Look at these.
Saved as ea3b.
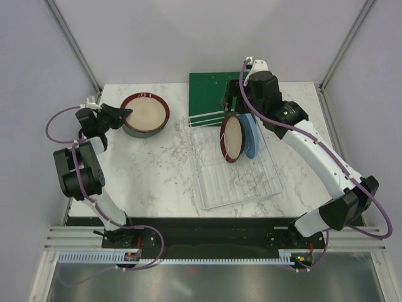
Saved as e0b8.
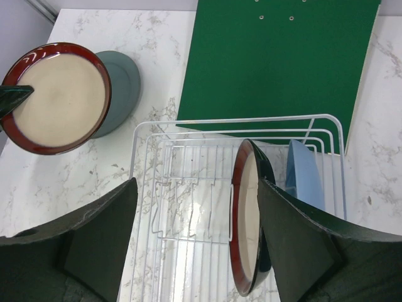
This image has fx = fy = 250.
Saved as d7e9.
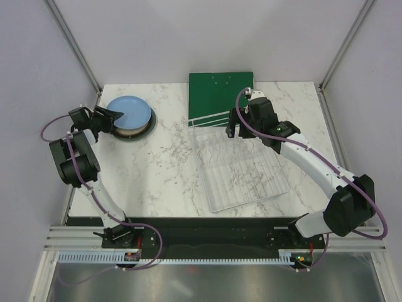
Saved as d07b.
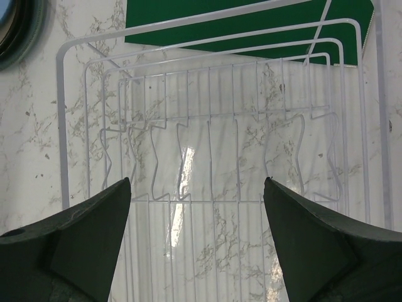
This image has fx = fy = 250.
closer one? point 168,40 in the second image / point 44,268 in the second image Point 44,268 in the second image, it seems.
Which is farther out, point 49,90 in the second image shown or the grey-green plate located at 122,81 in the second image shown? The grey-green plate located at 122,81 in the second image shown is further.
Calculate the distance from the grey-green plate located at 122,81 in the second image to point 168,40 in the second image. Approximately 14 cm.
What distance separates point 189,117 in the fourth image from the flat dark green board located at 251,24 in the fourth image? 14 cm or so.
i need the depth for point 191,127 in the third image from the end 50 cm.
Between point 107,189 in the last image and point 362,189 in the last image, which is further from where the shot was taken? My answer is point 362,189 in the last image.
